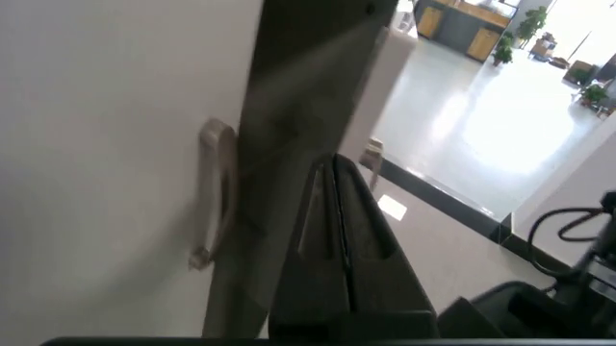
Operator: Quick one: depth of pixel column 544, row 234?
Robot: 4 ft
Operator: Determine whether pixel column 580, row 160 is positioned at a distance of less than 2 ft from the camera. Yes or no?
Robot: no
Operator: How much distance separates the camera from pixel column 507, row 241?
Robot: 5 ft
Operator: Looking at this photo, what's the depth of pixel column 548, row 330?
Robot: 1 ft
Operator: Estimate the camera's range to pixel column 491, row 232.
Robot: 5 ft
